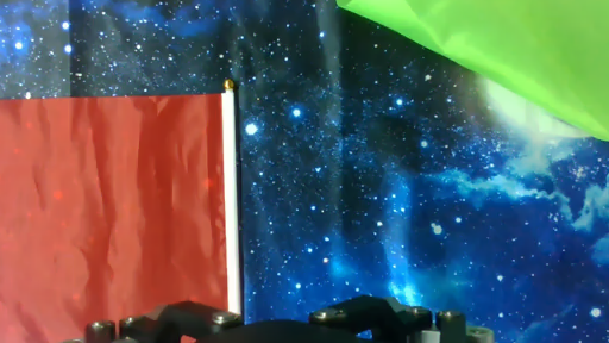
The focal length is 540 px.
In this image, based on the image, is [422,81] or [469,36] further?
[422,81]

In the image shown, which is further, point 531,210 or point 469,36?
point 531,210

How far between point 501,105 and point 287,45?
0.579 feet

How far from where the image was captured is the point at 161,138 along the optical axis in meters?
0.419

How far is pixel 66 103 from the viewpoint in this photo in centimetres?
41.4

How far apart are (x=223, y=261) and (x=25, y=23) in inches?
9.53

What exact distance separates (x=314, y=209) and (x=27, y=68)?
250 millimetres

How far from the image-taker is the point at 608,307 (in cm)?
44.5

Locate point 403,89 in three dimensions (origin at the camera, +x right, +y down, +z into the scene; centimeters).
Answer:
(7.9, -6.5, 42.8)

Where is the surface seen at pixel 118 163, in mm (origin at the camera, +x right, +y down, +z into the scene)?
(-147, -6, 418)

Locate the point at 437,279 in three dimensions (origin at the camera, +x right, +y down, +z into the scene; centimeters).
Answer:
(10.5, 8.5, 43.5)

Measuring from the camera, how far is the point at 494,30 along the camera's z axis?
1.331ft

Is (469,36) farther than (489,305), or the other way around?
(489,305)

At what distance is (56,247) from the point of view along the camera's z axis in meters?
0.418

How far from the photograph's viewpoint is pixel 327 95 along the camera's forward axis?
0.425 m

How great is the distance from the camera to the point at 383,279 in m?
0.433

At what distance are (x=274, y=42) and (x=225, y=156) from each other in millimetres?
98

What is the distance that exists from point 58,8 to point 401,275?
13.45 inches

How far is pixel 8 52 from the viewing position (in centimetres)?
41.1

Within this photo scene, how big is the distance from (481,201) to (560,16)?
0.507 feet

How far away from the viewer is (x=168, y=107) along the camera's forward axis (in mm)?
418
